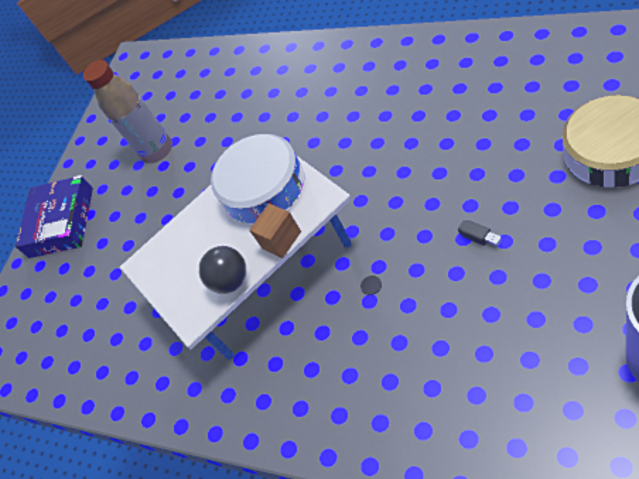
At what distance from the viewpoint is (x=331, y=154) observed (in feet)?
2.678

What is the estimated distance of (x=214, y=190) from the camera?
0.694 m

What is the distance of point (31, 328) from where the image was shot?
0.820 metres

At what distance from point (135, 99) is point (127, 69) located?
0.206m

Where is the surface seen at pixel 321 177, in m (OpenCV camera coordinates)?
(0.002, -0.058, 0.706)

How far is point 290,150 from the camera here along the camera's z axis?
2.265ft

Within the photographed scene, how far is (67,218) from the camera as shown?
856mm

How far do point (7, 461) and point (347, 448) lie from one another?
1318mm

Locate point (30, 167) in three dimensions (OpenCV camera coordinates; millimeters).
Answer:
(-871, -217, 2221)

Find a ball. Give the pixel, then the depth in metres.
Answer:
[222, 269], 0.635 metres

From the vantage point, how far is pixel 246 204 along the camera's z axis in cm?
67.3

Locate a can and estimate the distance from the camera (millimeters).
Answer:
(614,140), 672 millimeters

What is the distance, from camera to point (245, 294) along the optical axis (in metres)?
0.664

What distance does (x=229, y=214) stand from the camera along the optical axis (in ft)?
2.303

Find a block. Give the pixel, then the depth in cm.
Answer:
(276, 231), 64.6 cm

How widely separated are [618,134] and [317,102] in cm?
33.5

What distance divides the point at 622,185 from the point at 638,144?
1.53 inches
